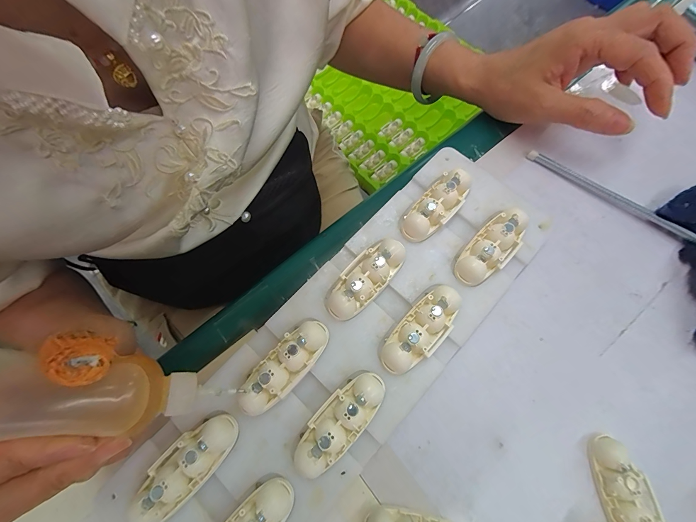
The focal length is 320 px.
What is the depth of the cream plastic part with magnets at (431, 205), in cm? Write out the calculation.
Endpoints: (467, 173), (406, 239)
Real size ≈ 6.2 cm
Apparent size = √((467 − 406)² + (239 − 173)²) = 90 px
Depth = focal length × real size / apparent size = 320 × 6.2 / 90 = 22.0 cm
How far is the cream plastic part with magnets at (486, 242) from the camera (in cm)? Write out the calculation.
Endpoints: (524, 211), (461, 281)
Real size ≈ 6.2 cm
Apparent size = √((524 − 461)² + (281 − 211)²) = 94 px
Depth = focal length × real size / apparent size = 320 × 6.2 / 94 = 21.1 cm
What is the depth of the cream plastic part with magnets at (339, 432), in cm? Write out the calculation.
Endpoints: (379, 376), (297, 470)
Real size ≈ 6.9 cm
Apparent size = √((379 − 297)² + (470 − 376)²) = 125 px
Depth = focal length × real size / apparent size = 320 × 6.9 / 125 = 17.7 cm
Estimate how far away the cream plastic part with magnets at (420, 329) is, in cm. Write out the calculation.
Endpoints: (456, 291), (387, 370)
Real size ≈ 6.4 cm
Apparent size = √((456 − 387)² + (370 − 291)²) = 105 px
Depth = focal length × real size / apparent size = 320 × 6.4 / 105 = 19.5 cm
